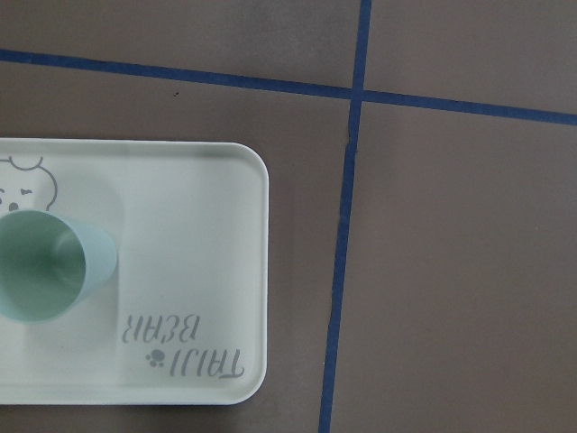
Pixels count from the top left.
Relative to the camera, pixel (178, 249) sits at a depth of 36.1 centimetres.
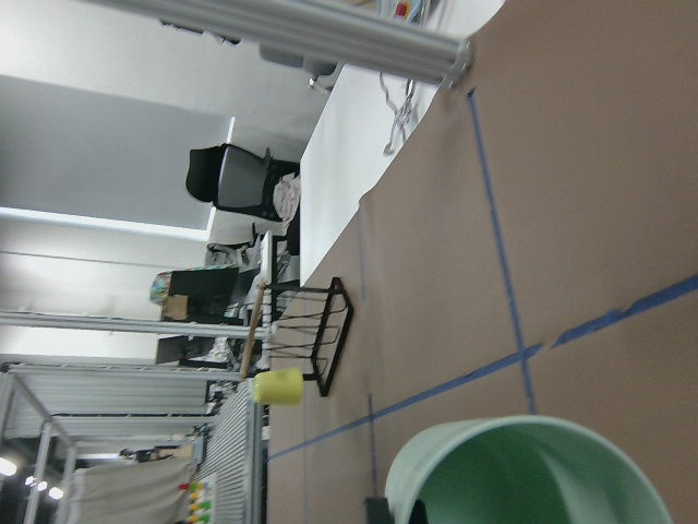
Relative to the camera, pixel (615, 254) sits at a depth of 41.7 centimetres.
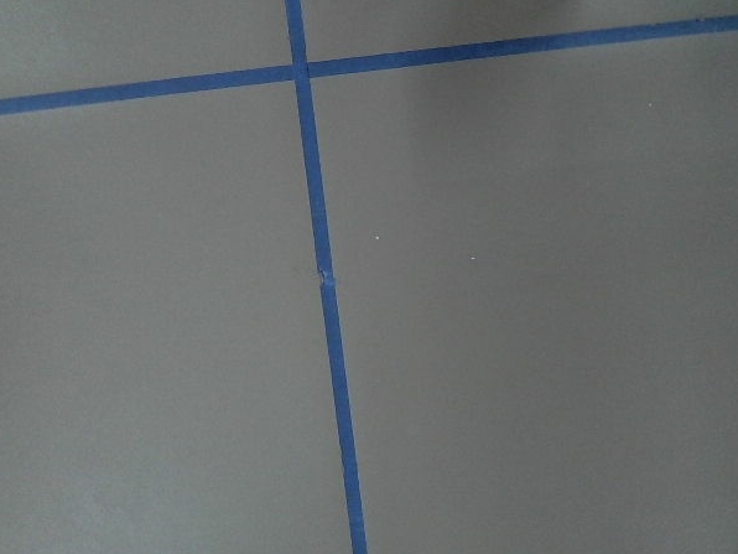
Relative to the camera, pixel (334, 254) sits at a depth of 38.7 centimetres.
